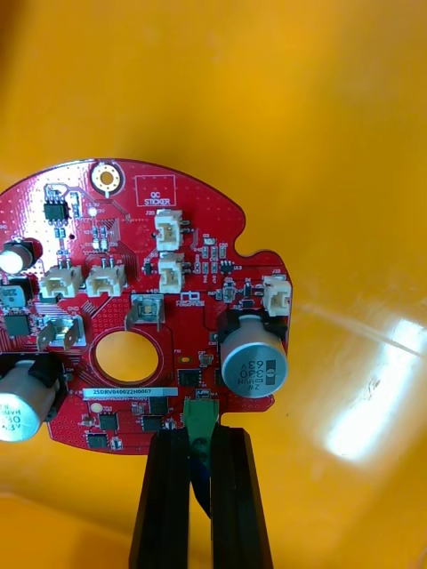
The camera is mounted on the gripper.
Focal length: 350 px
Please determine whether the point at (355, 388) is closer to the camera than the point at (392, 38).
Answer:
No.
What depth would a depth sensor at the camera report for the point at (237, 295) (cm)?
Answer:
9.8 centimeters.
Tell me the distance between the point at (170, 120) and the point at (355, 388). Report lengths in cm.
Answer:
13.5 centimeters.
